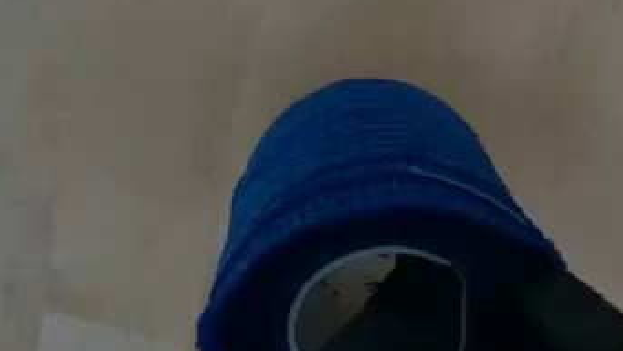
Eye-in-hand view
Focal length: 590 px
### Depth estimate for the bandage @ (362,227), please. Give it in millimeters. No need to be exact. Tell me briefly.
About 82mm from the camera.

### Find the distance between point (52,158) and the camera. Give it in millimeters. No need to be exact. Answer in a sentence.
It's about 169mm away.

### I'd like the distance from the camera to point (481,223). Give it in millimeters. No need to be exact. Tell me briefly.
80mm.

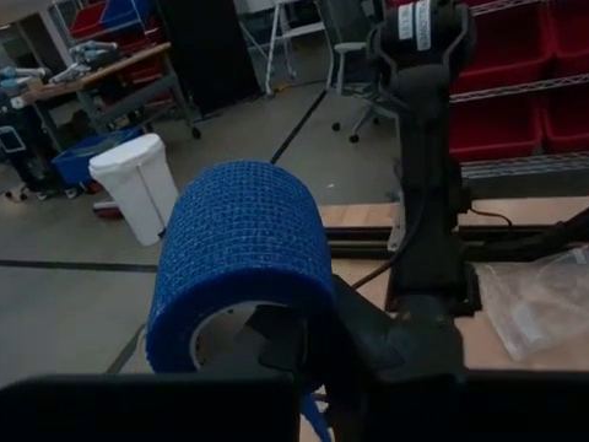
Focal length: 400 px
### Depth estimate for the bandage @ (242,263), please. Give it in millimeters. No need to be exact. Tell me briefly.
About 82mm from the camera.

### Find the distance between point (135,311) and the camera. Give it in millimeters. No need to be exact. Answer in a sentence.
It's about 2063mm away.

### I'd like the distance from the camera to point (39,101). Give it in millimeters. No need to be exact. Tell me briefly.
3280mm.

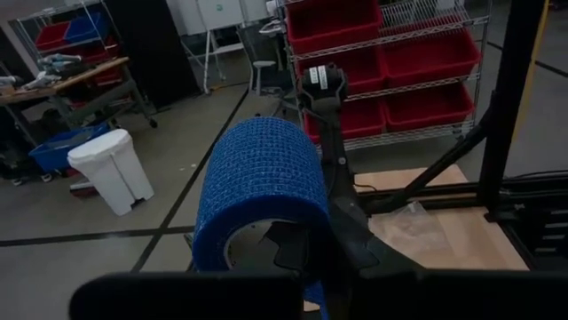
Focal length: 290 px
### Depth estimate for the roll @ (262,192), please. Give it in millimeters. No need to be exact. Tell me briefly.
About 82mm from the camera.

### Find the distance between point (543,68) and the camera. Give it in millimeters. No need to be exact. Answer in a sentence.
It's about 3119mm away.

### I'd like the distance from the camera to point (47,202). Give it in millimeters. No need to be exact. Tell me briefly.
2938mm.

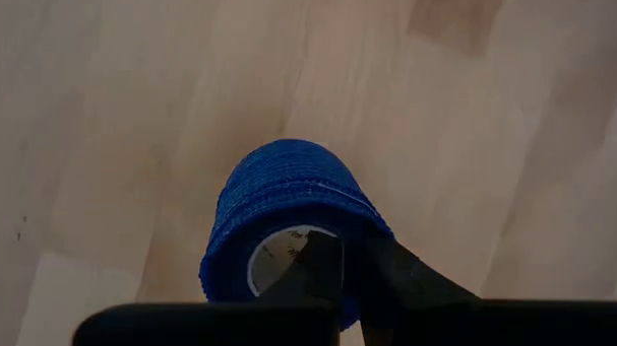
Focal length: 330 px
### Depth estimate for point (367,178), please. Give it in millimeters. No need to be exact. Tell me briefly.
About 166mm from the camera.

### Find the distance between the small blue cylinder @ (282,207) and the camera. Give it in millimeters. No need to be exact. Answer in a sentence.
It's about 83mm away.

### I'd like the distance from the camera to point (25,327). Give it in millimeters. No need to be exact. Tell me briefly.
148mm.

